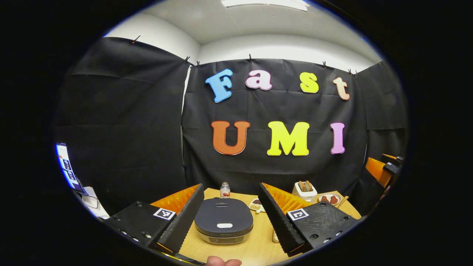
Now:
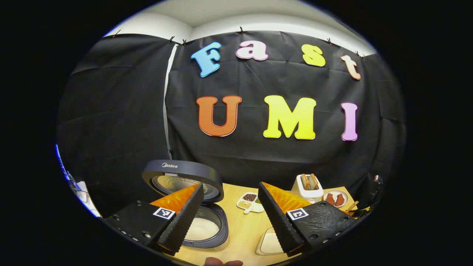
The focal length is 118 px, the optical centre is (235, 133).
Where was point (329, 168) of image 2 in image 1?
[322, 177]
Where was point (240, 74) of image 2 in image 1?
[248, 101]
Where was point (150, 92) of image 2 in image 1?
[169, 111]
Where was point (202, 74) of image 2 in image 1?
[216, 100]
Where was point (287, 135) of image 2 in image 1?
[286, 153]
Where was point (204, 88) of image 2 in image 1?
[218, 113]
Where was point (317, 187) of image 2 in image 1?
[312, 189]
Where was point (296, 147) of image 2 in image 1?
[294, 162]
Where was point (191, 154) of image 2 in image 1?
[205, 169]
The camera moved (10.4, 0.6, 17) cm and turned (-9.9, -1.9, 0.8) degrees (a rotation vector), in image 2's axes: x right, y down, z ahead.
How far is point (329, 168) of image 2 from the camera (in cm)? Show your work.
In image 1: (322, 177)
Lens distortion: too large to triangulate
Depth ≈ 63.2 cm
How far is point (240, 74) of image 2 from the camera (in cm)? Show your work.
In image 1: (248, 101)
Lens distortion: too large to triangulate
Depth ≈ 71.8 cm
